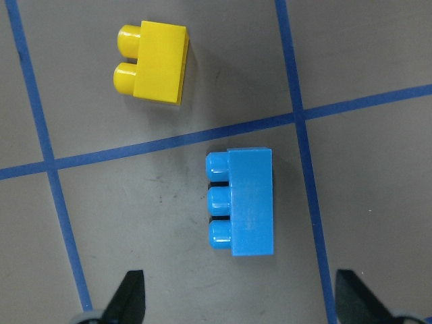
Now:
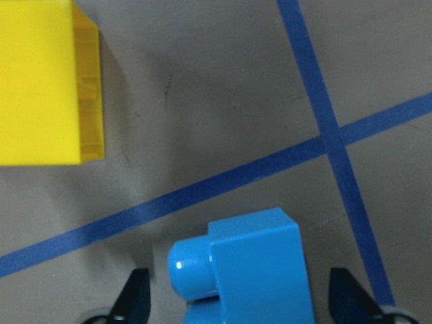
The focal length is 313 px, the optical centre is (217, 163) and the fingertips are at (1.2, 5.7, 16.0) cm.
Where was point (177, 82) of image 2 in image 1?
[223, 72]
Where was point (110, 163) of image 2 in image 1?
[182, 109]
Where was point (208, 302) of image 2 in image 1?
[222, 186]
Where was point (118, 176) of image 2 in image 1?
[185, 116]
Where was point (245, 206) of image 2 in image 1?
[247, 143]
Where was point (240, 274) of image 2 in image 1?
[241, 170]
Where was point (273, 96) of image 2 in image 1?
[271, 87]
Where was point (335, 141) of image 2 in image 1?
[300, 117]
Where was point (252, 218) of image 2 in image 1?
[250, 147]
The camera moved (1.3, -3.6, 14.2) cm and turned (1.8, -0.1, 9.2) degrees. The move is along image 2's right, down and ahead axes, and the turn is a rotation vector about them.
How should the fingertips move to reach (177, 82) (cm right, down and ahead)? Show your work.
Same point in image 1: (223, 72)
Lens distortion: small
Without the rotation = (223, 72) rotated by (-1.8, 0.1, -9.2) degrees = (210, 83)
Shift in x = 210 − 177 = 33 px
Pixels from centre = 210 − 217 = -7 px
Depth = (focal length × move right − pixels from centre × move ahead) / shift = (313 × 1.3 − (-7) × 14.2) / 33 = (406.9 − (-99.4)) / 33 = 506.3 / 33 = 15.3 cm
Right of the camera = (x − centre x) × depth / focal length = (177 − 217) × 15.3 / 313 = -2.0 cm
Down from the camera = (y − centre y) × depth / focal length = (82 − 163) × 15.3 / 313 = -4.0 cm
From the fingertips = (right, down, depth) − fingertips = (-2.0, -4.0, 15.3) − (1.2, 5.7, 16.0) = (-3.2, -9.7, -0.7) cm
Between the fingers? no
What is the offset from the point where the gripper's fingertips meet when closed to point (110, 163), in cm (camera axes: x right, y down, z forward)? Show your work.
Same point in image 1: (182, 109)
Lens distortion: small
Without the rotation = (182, 109) rotated by (-1.8, 0.1, -9.2) degrees = (175, 125)
Shift in x = 175 − 110 = 65 px
Pixels from centre = 175 − 217 = -42 px
Depth = (focal length × move right − pixels from centre × move ahead) / shift = (313 × 1.3 − (-42) × 14.2) / 65 = (406.9 − (-596.4)) / 65 = 1003.3 / 65 = 15.4 cm
Right of the camera = (x − centre x) × depth / focal length = (110 − 217) × 15.4 / 313 = -5.3 cm
Down from the camera = (y − centre y) × depth / focal length = (163 − 163) × 15.4 / 313 = 0.0 cm
From the fingertips = (right, down, depth) − fingertips = (-5.3, 0.0, 15.4) − (1.2, 5.7, 16.0) = (-6.5, -5.7, -0.6) cm
Between the fingers? no
